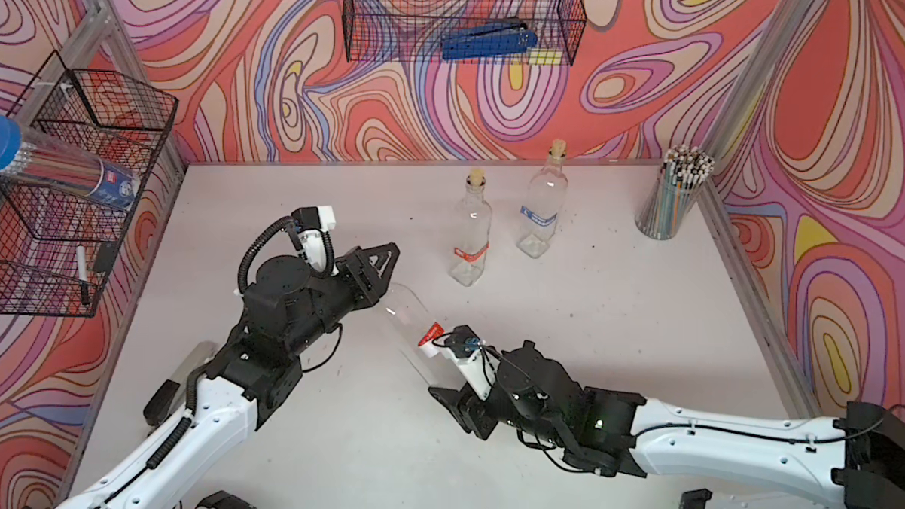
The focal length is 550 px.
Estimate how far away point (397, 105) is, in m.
1.155
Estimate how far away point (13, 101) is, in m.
0.730
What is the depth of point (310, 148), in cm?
123.1
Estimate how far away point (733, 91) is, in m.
1.117
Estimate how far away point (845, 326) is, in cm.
87.1
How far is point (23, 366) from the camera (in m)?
0.791
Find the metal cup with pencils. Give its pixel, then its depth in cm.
(660, 215), 105.7 cm
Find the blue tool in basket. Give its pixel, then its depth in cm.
(490, 40), 92.2 cm
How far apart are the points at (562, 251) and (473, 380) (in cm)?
47.7
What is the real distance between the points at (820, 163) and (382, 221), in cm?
78.1
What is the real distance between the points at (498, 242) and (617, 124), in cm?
38.1
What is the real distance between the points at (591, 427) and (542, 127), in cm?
74.1
